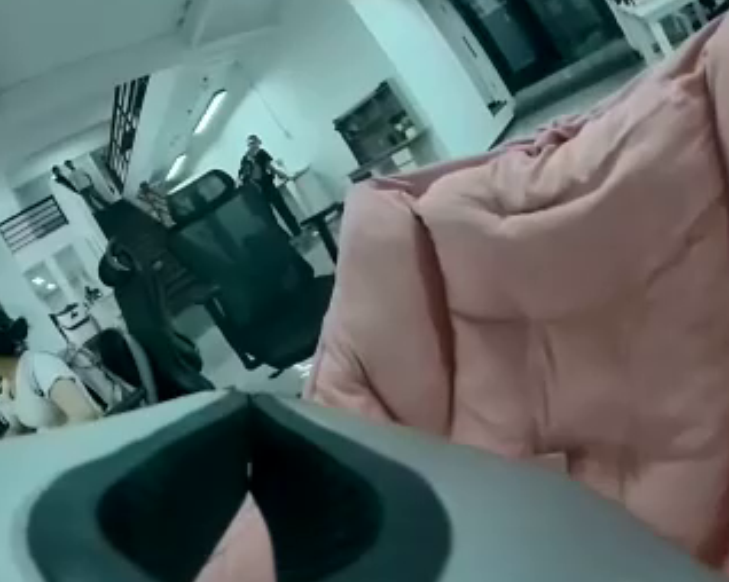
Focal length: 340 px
measured depth of the spot at pixel (402, 328): 50.3 centimeters
point-to-point distance the spot at pixel (63, 49)–the spot at pixel (271, 65): 250.0 centimeters
d_depth(the spot at pixel (191, 152), the spot at pixel (484, 156)): 337.3 centimeters
sensor-to-spot at pixel (379, 287) distance: 51.3 centimeters
camera depth of the spot at pixel (63, 49): 155.8 centimeters
camera depth of the spot at pixel (131, 351): 117.8 centimeters
range the spot at pixel (191, 152) to the spot at pixel (402, 328): 442.8 centimeters
the spot at pixel (131, 351)–the spot at pixel (484, 156) distance: 137.1 centimeters
